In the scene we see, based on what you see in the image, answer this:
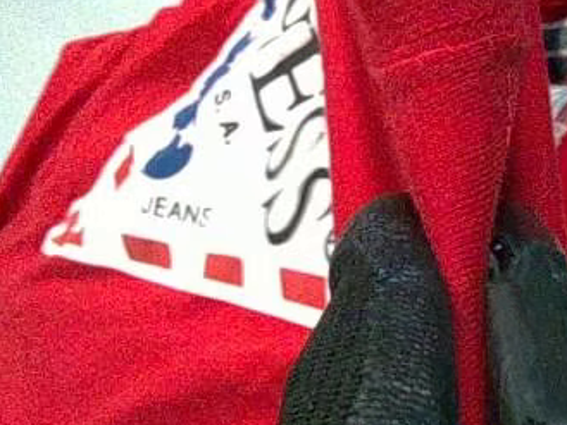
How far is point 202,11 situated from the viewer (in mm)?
354

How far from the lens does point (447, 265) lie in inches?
2.68

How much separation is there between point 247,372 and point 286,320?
0.068 feet

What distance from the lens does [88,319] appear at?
0.30 m

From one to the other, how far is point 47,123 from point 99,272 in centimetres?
18.9

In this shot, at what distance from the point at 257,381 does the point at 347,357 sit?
17.8 cm

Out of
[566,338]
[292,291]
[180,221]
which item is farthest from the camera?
[180,221]

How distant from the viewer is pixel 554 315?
61mm

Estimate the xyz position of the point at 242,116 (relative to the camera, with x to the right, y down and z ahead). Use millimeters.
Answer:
(-17, -40, 295)

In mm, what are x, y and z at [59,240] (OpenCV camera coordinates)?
(-106, 13, 357)

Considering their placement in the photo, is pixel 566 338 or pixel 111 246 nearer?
pixel 566 338

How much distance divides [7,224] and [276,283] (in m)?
0.28

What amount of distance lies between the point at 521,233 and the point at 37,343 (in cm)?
29.3

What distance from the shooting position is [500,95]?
6.9 cm

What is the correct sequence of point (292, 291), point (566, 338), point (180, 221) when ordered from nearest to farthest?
point (566, 338), point (292, 291), point (180, 221)

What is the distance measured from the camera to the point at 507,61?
69 mm

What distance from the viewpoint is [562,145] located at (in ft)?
0.74

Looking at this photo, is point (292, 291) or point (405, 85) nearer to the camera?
point (405, 85)

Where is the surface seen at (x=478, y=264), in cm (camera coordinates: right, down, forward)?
(1.9, 0.5, 6.7)

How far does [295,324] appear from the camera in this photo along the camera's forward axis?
0.24 metres

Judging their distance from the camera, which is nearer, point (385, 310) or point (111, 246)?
point (385, 310)

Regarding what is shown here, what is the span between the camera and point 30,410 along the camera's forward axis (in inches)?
12.33

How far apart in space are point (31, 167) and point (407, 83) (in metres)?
0.44
